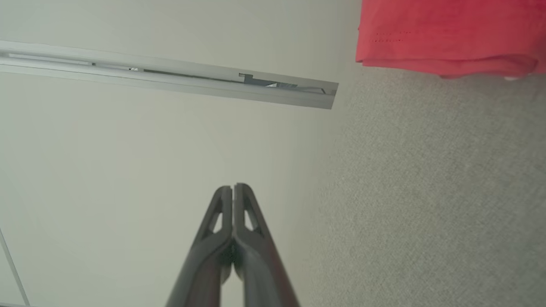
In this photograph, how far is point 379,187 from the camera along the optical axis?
10.95 inches

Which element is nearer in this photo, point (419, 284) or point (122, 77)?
point (419, 284)

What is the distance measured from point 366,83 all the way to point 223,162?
546 mm

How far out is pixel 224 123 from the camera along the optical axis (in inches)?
30.41

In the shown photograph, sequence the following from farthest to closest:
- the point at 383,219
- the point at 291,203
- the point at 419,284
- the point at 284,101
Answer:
the point at 291,203, the point at 284,101, the point at 383,219, the point at 419,284

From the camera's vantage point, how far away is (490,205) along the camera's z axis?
0.581ft

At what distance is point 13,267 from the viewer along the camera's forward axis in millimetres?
839

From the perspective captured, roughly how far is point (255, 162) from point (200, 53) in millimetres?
318

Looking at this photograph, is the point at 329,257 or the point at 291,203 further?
the point at 291,203

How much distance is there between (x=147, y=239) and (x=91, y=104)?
45.7cm

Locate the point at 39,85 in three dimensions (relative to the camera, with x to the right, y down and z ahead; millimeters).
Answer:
(-589, -175, 669)

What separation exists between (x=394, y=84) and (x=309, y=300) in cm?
28.2

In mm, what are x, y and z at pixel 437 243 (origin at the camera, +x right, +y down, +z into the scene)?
(108, 60, 207)

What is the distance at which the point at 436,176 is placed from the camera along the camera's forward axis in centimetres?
21.6

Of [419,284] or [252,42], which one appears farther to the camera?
[252,42]

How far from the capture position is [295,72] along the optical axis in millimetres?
743

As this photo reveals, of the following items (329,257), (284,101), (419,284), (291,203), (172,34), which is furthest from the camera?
(291,203)

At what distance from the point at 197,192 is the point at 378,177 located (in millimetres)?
655

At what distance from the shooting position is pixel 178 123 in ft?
2.488

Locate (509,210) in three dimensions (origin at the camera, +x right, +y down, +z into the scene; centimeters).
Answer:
(12.2, 3.0, 16.6)

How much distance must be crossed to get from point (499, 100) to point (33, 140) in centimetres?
95.5

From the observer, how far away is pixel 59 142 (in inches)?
28.88

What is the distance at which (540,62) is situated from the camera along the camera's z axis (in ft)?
0.495
